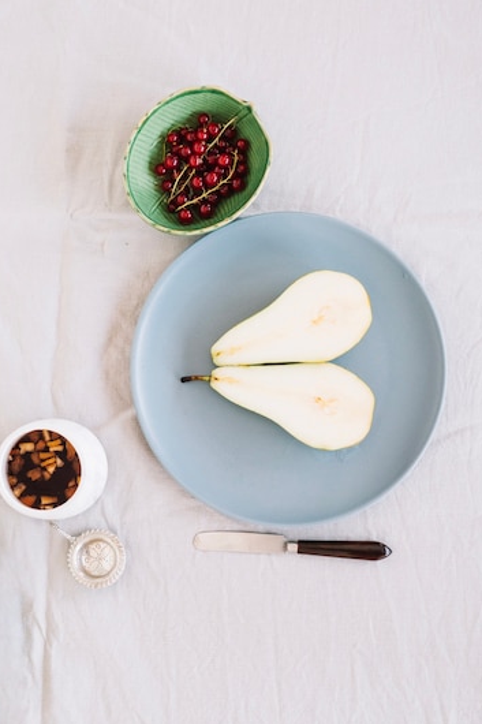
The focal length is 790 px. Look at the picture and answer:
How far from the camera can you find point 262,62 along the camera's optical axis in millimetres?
620

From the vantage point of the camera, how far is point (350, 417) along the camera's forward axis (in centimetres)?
54

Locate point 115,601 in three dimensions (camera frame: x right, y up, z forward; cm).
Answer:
(-9, -18, 59)

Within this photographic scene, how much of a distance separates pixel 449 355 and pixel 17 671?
0.40 m

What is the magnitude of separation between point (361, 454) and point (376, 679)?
6.5 inches

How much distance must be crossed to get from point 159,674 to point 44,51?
0.49 metres

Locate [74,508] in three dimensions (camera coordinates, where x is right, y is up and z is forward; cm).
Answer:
(-12, -10, 56)

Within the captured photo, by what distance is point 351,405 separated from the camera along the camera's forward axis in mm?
543

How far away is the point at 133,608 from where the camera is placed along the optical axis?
1.92 ft

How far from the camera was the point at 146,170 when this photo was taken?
59 centimetres

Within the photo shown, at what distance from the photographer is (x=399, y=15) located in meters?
0.62

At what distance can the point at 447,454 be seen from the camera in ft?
1.91

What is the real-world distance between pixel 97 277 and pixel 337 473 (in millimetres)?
236

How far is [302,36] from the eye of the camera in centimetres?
62

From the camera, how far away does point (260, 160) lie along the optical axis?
574 millimetres

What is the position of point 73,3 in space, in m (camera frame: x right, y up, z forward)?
(-0.13, 0.28, 0.63)

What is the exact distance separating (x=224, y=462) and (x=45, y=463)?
13 centimetres

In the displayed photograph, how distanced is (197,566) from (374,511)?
14 cm
